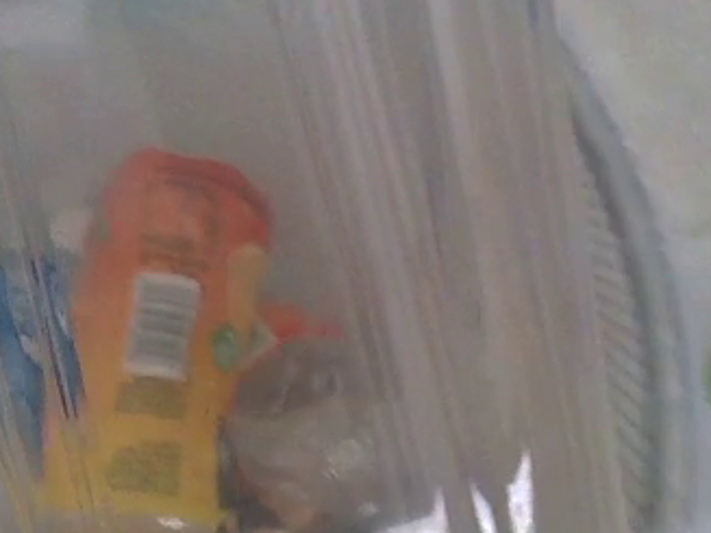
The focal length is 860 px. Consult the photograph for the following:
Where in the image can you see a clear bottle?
[431,114]

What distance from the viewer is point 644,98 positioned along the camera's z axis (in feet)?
1.661

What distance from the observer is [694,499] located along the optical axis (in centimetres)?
14.6

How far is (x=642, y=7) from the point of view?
1.734 feet

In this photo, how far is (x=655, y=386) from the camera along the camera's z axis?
15.5cm

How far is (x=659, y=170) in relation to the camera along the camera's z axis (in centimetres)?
49.1
